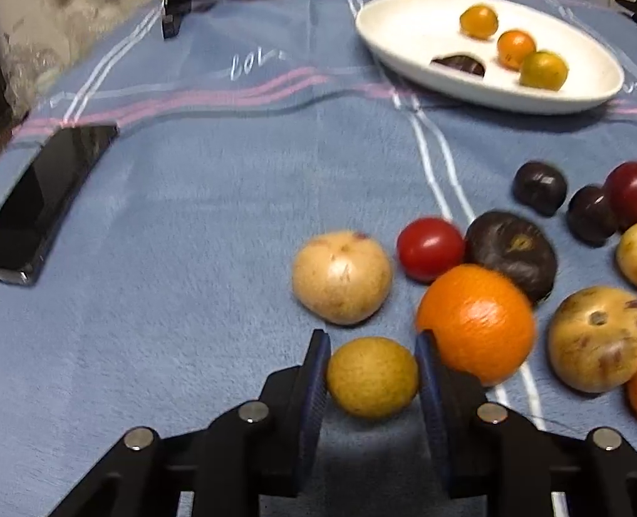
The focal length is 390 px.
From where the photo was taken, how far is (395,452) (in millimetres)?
129

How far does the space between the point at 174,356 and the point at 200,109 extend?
0.198 metres

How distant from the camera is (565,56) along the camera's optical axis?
11.72 inches

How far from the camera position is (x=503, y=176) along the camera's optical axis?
21.1cm

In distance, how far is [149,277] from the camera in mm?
188

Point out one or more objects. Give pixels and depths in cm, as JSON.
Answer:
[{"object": "small yellow-brown fruit", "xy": [372, 377], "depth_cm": 10.2}]

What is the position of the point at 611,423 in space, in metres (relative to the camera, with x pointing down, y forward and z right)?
(0.073, 0.118, 0.121)

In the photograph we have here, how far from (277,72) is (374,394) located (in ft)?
0.876

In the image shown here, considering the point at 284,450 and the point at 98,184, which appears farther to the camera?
the point at 98,184

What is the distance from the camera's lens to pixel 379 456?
12.8cm

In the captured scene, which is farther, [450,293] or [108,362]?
[108,362]

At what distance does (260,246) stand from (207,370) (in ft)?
0.223

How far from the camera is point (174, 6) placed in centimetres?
41.4

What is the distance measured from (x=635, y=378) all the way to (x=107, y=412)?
0.225 m

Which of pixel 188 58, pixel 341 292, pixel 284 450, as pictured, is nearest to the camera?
pixel 284 450

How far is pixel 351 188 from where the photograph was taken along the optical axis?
0.212 meters

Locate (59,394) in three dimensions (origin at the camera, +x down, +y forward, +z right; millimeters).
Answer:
(67, 151, -131)

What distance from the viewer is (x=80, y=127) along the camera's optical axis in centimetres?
27.6
